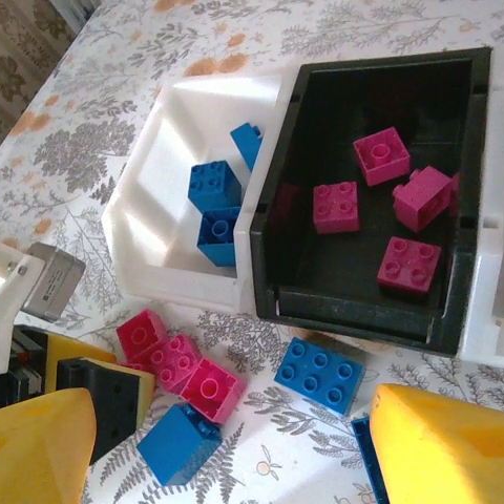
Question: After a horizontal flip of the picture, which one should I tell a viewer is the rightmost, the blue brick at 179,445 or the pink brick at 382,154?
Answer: The blue brick.

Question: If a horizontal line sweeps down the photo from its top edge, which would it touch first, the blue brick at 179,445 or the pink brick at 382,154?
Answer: The pink brick.

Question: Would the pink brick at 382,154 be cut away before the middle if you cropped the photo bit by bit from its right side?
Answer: Yes.

